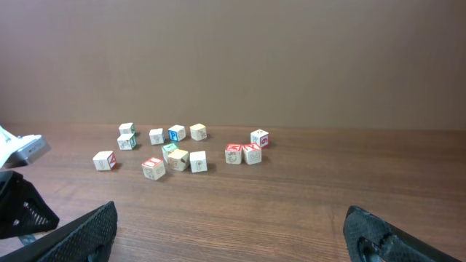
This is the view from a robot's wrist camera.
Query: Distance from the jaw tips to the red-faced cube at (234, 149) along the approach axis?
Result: 0.341 m along the approach axis.
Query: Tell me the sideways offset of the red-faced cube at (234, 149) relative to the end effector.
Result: It's 0.004 m right.
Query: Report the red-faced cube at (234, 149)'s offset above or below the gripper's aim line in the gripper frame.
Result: Move the gripper 0.159 m down.
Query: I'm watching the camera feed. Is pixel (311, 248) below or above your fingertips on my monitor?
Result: In the camera image, pixel (311, 248) is below the fingertips.
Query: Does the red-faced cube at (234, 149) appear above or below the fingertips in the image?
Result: In the image, the red-faced cube at (234, 149) is above the fingertips.
